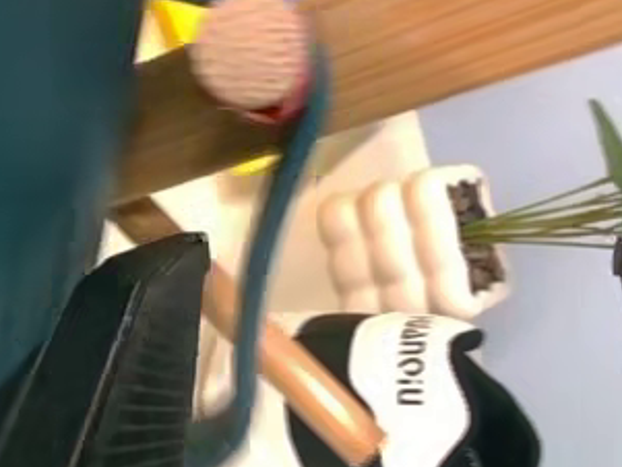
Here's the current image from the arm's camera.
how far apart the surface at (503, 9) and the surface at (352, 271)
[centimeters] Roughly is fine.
About 36 cm.
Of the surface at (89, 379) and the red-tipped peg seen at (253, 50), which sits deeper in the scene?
The red-tipped peg seen at (253, 50).
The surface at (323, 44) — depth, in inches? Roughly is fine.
About 5 in.
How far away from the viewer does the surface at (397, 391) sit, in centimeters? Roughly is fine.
About 33 cm.
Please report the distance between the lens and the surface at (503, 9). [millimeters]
About 113 mm.
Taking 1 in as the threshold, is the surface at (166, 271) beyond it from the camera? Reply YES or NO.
YES.
